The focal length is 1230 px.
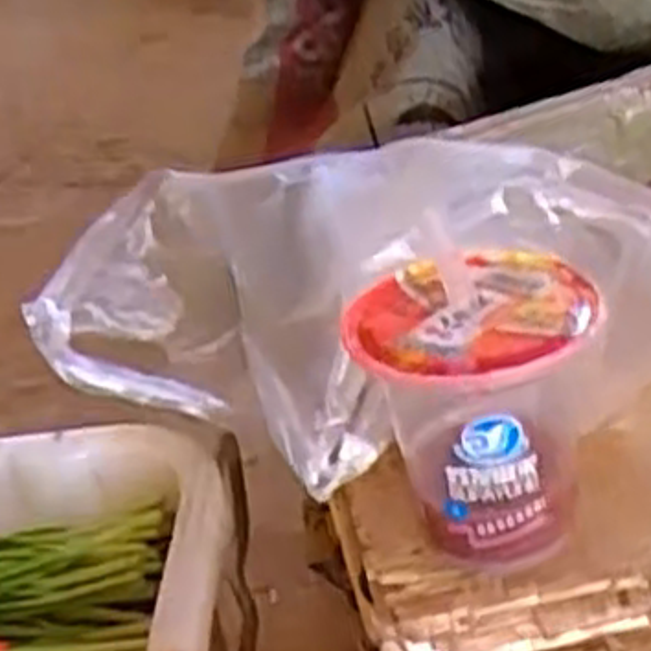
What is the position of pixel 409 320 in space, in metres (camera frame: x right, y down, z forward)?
(0.030, -0.002, 0.436)

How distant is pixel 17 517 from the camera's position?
70.7 cm

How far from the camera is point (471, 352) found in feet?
1.323

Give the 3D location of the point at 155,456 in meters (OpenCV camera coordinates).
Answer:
(-0.091, 0.071, 0.671)

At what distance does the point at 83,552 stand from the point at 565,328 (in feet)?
1.089

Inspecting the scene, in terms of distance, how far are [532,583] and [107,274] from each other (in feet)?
0.800

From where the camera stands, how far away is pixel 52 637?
0.629 metres

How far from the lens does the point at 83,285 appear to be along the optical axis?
22.06 inches

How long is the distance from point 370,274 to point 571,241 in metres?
0.077

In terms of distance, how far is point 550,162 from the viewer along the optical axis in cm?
44.9

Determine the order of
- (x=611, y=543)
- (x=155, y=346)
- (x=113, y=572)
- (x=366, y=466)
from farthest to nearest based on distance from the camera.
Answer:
(x=113, y=572), (x=155, y=346), (x=366, y=466), (x=611, y=543)

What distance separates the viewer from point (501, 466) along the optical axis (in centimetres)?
41.3

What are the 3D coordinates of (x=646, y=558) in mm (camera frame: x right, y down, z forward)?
(117, 85, 439)

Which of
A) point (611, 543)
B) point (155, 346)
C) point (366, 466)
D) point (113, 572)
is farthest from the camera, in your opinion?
point (113, 572)

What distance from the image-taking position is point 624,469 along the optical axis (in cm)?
49.1

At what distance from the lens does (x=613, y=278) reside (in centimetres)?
48.1

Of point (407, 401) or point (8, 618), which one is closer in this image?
point (407, 401)

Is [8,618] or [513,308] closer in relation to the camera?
[513,308]

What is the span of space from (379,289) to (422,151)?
0.076 meters

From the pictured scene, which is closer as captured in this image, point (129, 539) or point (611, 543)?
point (611, 543)

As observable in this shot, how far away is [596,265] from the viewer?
0.474 meters

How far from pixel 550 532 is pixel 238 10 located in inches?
93.16

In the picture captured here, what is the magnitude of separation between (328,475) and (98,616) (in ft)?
0.688
